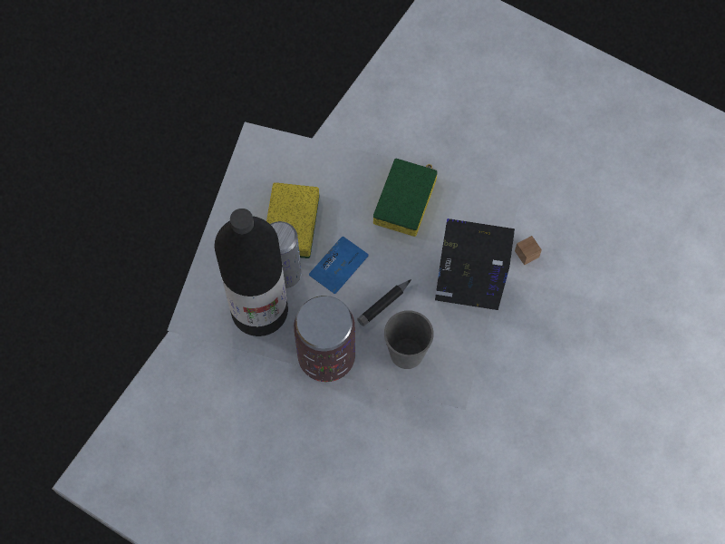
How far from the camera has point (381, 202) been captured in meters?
1.919

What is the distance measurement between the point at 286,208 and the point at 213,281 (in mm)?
161

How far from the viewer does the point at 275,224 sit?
1.786 meters

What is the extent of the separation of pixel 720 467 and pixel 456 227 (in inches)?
20.53

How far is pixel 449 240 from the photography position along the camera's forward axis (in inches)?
68.62

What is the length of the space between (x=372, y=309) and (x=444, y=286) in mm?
116

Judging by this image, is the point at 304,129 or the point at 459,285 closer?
the point at 459,285

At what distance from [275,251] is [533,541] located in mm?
551

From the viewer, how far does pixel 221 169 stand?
2.714 m

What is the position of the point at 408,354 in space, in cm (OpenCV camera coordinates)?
(6.6, 12.0, 175.7)

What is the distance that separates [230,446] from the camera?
1786 millimetres

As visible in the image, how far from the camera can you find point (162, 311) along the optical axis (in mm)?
2573

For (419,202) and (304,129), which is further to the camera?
(304,129)

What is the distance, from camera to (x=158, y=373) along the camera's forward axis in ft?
6.014

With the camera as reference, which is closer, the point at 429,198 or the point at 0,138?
the point at 429,198

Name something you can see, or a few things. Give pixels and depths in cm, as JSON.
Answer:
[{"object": "bottle", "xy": [252, 273], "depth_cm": 164.6}, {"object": "sponge", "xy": [295, 211], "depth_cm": 191.2}]

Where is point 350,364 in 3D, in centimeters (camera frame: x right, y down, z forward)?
(-1.8, 13.6, 180.5)

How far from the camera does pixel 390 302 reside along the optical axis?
1.867 m
